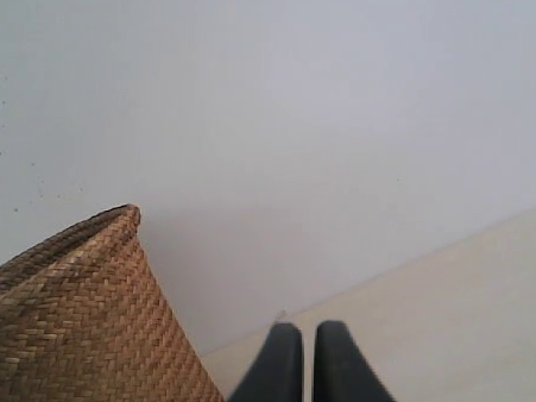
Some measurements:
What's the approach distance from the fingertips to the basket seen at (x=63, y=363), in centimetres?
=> 30.3
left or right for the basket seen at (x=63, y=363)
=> left
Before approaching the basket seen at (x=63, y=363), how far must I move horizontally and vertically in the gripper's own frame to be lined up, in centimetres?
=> left: 19.4; down: 21.3
